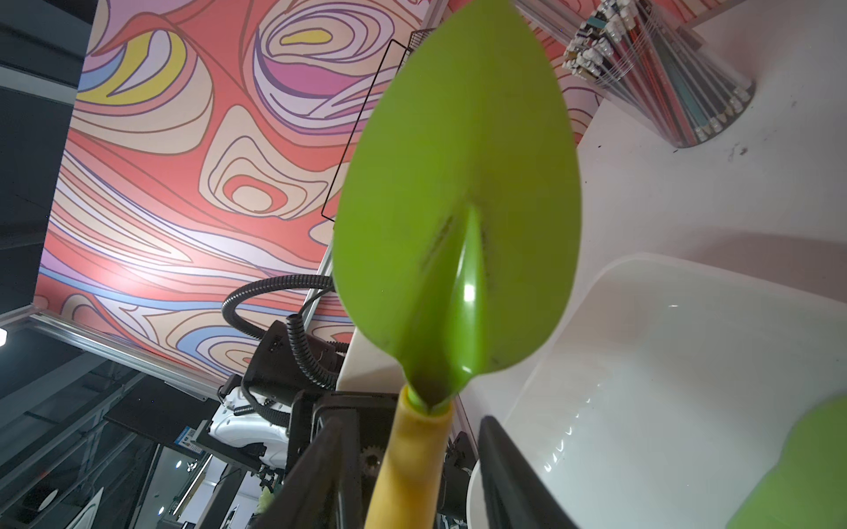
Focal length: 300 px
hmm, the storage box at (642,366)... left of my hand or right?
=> right
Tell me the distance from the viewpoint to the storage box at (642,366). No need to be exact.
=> 31cm
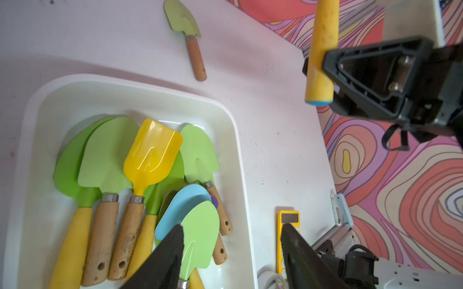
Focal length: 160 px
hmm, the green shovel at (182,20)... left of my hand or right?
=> left
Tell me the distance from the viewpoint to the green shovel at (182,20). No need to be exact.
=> 34cm
